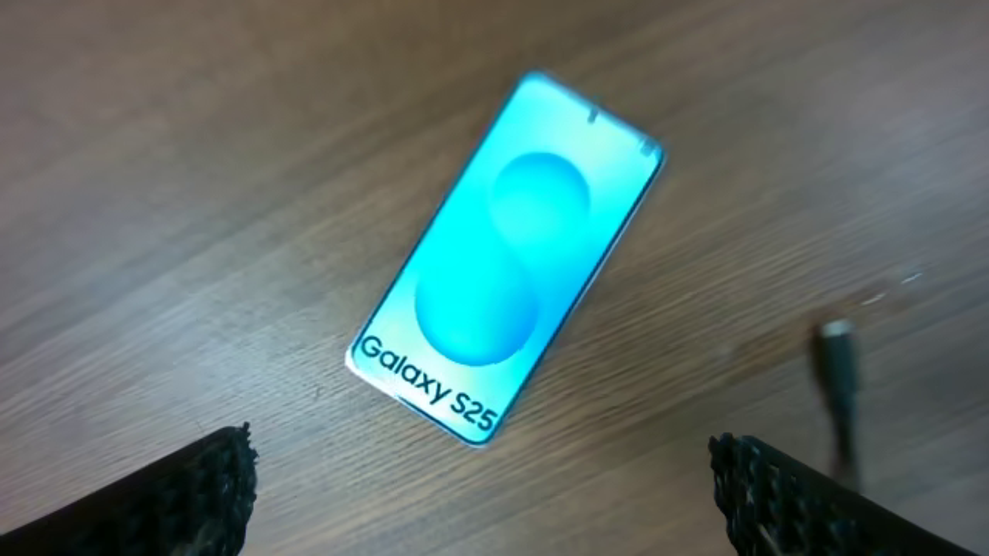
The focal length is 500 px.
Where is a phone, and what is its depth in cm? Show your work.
Position in the image: (519, 237)
Endpoints: (411, 407), (600, 110)
Size in the image = sqrt((600 - 411)^2 + (407 - 110)^2) = 352 px
Physical size: about 14.5 cm
Distance from the camera = focal length * physical size / size in the image = 500 * 14.5 / 352 = 20.6 cm
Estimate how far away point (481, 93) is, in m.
0.214
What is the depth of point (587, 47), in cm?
21.3
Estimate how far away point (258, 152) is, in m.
0.216
